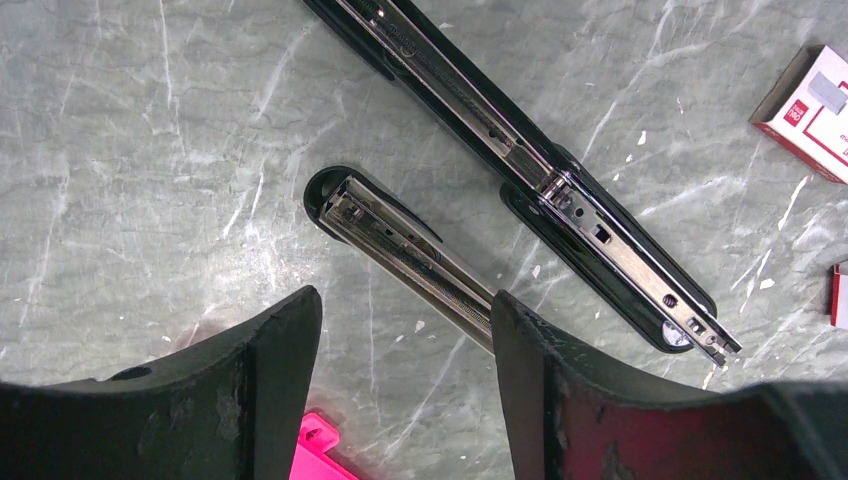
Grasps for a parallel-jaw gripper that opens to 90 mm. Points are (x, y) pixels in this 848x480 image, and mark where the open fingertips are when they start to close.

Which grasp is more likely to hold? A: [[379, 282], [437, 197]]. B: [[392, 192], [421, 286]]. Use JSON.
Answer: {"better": "A", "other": "too_narrow"}

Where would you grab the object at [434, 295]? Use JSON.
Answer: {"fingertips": [[378, 279], [442, 205]]}

